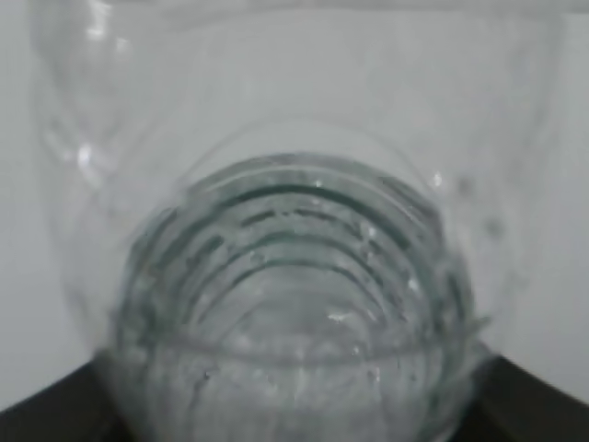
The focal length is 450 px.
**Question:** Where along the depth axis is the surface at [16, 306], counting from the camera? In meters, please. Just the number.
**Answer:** 0.190

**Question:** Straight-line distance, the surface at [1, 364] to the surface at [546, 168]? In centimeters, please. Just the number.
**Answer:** 25.8

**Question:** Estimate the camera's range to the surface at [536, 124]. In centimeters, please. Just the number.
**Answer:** 26.7

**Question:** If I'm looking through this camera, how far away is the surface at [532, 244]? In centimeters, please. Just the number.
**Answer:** 19.7

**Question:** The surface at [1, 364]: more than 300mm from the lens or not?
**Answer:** no

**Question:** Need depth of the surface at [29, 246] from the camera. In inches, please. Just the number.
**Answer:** 8.5

